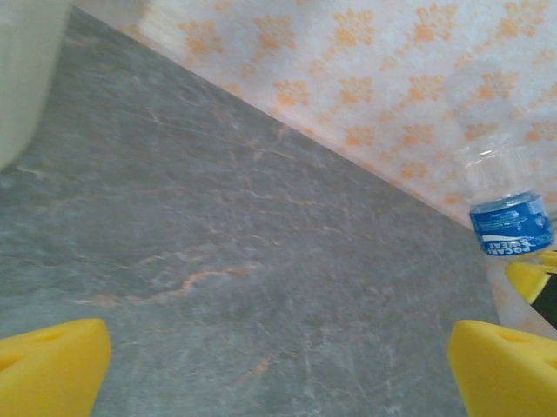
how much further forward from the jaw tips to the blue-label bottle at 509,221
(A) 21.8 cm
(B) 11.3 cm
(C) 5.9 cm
A
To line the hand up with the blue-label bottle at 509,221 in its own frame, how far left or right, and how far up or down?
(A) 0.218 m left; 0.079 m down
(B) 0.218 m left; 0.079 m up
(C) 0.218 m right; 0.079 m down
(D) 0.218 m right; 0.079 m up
C
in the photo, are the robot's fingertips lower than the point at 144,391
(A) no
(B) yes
A
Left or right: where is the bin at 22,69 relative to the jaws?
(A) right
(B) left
B
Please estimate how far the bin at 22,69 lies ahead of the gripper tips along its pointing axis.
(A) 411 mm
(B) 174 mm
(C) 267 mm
C
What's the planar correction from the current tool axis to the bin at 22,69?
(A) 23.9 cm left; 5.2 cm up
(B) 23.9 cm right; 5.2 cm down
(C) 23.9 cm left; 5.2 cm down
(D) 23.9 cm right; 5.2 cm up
A
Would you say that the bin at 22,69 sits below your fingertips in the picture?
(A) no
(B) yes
A
